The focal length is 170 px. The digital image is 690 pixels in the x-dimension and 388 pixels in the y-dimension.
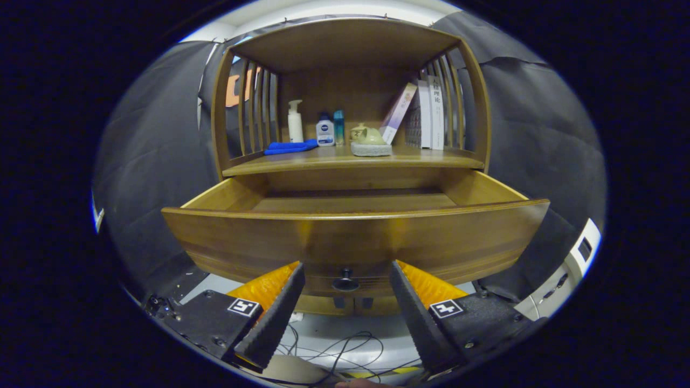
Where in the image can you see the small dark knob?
(345, 281)

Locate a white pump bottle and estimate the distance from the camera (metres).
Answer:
(295, 122), 0.492 metres

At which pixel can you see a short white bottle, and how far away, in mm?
(325, 131), 548 mm

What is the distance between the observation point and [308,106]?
53.5 centimetres

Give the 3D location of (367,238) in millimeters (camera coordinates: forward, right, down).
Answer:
(130, 13, 37)

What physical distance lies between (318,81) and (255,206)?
531mm

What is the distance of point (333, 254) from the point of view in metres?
0.137

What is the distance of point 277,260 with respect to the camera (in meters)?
0.143

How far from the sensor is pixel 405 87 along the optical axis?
37.1 cm

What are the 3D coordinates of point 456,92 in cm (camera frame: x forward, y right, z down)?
(28.3, 26.3, -29.3)

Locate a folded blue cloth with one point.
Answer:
(291,146)

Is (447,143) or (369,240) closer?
(369,240)

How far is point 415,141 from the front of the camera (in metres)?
0.480

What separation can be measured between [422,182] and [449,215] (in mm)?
377

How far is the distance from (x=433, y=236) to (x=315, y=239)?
96mm

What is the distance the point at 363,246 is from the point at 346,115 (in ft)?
1.859

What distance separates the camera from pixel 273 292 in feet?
0.283

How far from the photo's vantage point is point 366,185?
0.482 meters

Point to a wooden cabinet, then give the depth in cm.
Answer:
[350, 97], 51.9 cm

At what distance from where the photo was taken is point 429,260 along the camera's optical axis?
140 millimetres

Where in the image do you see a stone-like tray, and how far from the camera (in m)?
(371, 150), 0.299 m

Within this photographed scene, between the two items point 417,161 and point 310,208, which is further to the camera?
point 310,208

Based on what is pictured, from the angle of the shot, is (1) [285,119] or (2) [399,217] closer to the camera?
(2) [399,217]
